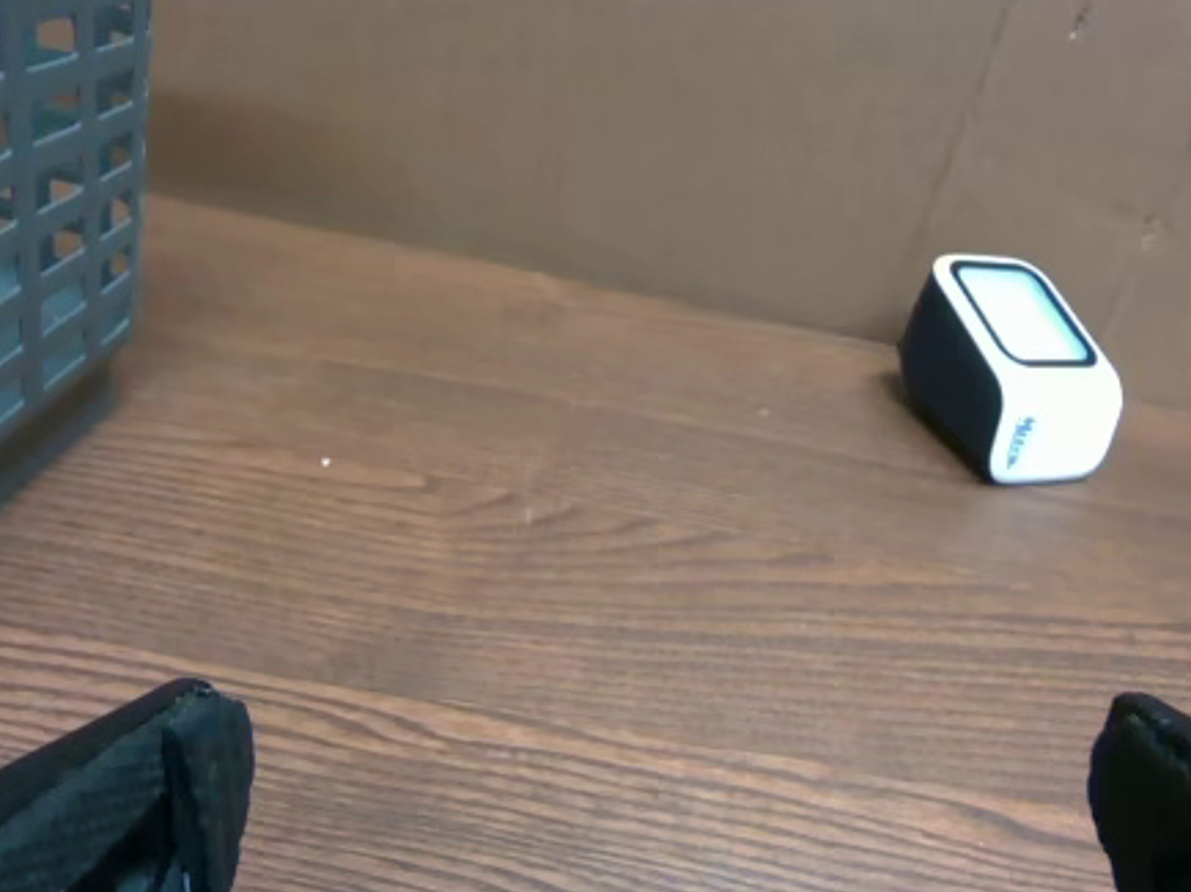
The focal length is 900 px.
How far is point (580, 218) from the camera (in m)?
0.613
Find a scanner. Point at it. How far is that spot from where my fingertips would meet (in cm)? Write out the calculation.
Where the fingertips would meet: pixel (652, 731), depth ≈ 9.5 cm
Scanner: pixel (1016, 366), depth ≈ 47.7 cm
Ahead = object depth − fingertip depth = 47.7 − 9.5 = 38.2 cm
Right of the fingertips ≈ 19.1 cm
Down from the fingertips ≈ -6.0 cm
Distance = √(ahead² + right² + down²) = √(38.2² + 19.1² + (-6.0)²) = 43.1 cm
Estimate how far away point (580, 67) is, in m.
0.565
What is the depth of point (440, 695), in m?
0.298
